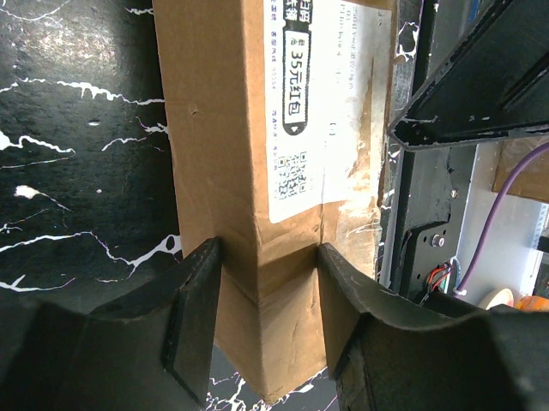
Compare the depth of pixel (278, 171) and pixel (345, 221). Which is farther?
[1] pixel (345, 221) [2] pixel (278, 171)
1
Compare the depth of pixel (322, 44) and pixel (204, 235). Which is farther?
[1] pixel (204, 235) [2] pixel (322, 44)
1
Compare the depth of pixel (483, 113) and pixel (136, 112). Which is farther?
[1] pixel (483, 113) [2] pixel (136, 112)
2
Give the depth of pixel (161, 222) relative to the camera.
[1] 710 mm [2] 345 mm [3] 168 mm [4] 1461 mm
3
Distance from pixel (345, 221) to pixel (161, 222)?
[1] 45 mm [2] 179 mm [3] 90 mm
3
